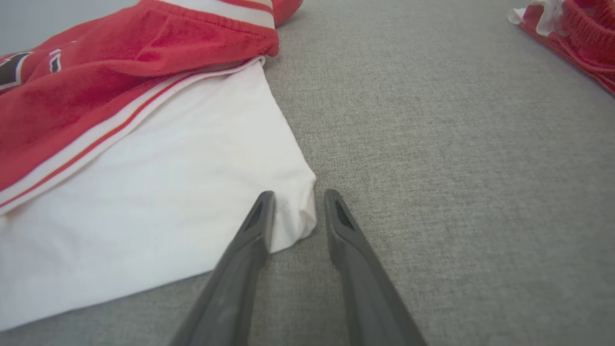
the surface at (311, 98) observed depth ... 0.139 m
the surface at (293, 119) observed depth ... 0.130 m
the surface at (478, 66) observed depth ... 0.147 m
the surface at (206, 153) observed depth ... 0.120 m
